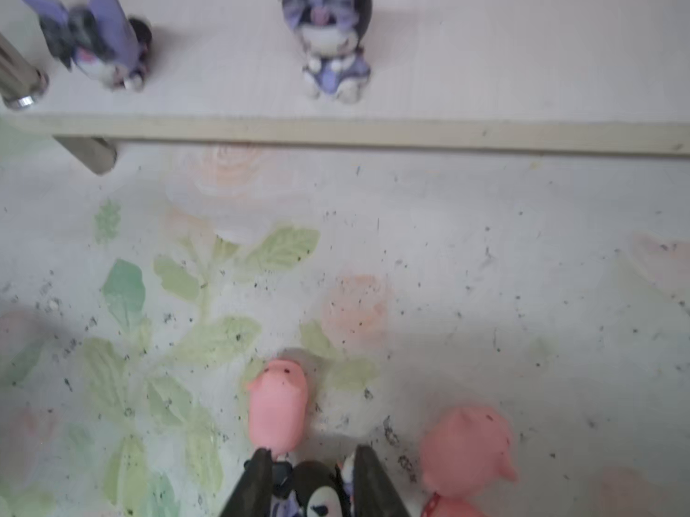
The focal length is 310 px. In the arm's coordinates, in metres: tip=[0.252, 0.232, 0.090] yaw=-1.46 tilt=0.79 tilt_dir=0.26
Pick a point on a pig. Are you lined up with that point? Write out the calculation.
Pig: at (465, 448)
Spot straight below the gripper: (333, 431)
Error right in the picture ≈ 0.063 m
Error up in the picture ≈ -0.004 m
Picture right, in the arm's axes = (cos(yaw), sin(yaw)) = (cos(-1.46), sin(-1.46)) = (0.111, -0.994)
Picture up, in the arm's axes = (-sin(yaw), cos(yaw)) = (0.994, 0.111)
Move = error right × picture right + error up × picture up = 0.063 × (0.111, -0.994) + (-0.004) × (0.994, 0.111) = (0.003, -0.063) m
Target = tip + move = (0.252, 0.232) + (0.003, -0.063) = (0.255, 0.169) m
Distance to move = √(0.003² + (-0.063)²) = 0.063 m
Lined up (within 0.02 m)? 0.063 ≥ 0.02, so no
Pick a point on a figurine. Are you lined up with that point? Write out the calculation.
Figurine: at (90, 35)
Spot straight below the gripper: (333, 431)
Error right in the picture ≈ -0.102 m
Error up in the picture ≈ 0.172 m
Picture right, in the arm's axes = (cos(yaw), sin(yaw)) = (cos(-1.46), sin(-1.46)) = (0.111, -0.994)
Picture up, in the arm's axes = (-sin(yaw), cos(yaw)) = (0.994, 0.111)
Move = error right × picture right + error up × picture up = -0.102 × (0.111, -0.994) + 0.172 × (0.994, 0.111) = (0.160, 0.120) m
Target = tip + move = (0.252, 0.232) + (0.160, 0.120) = (0.412, 0.352) m
Distance to move = √(0.160² + 0.120²) = 0.200 m
Lined up (within 0.02 m)? 0.200 ≥ 0.02, so no
